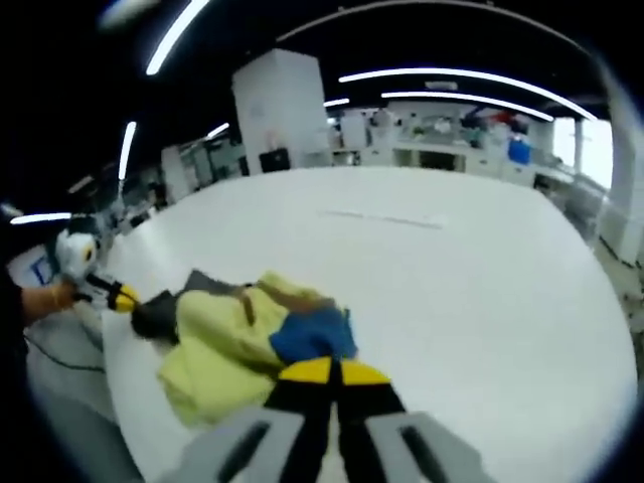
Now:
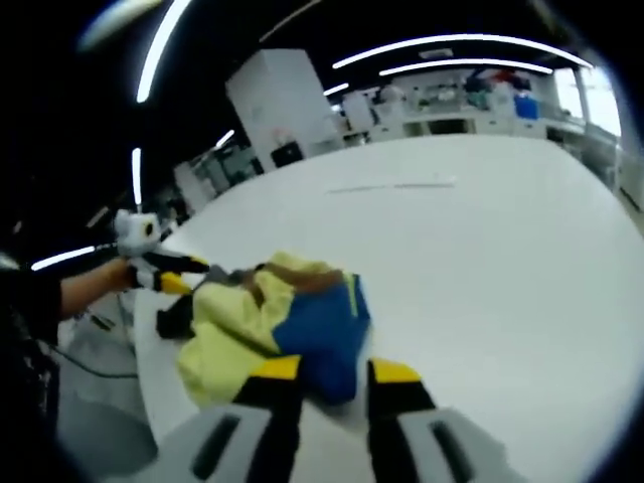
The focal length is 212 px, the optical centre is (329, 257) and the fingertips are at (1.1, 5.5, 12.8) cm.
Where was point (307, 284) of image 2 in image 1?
[298, 306]
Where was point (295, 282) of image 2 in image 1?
[286, 303]
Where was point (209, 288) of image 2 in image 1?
[194, 296]
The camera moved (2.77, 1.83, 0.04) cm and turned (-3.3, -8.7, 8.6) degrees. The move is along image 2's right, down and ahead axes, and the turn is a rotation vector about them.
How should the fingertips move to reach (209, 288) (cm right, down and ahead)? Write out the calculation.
Same point in image 1: (194, 296)
Lens distortion: too large to triangulate
Estimated depth ≈ 20.4 cm
Right of the camera ≈ -13.2 cm
Down from the camera ≈ 3.3 cm
From the fingertips = (right, down, depth) - fingertips = (-13.2, 3.3, 20.4) - (1.1, 5.5, 12.8) = (-14.3, -2.2, 7.6) cm
Between the fingers? no
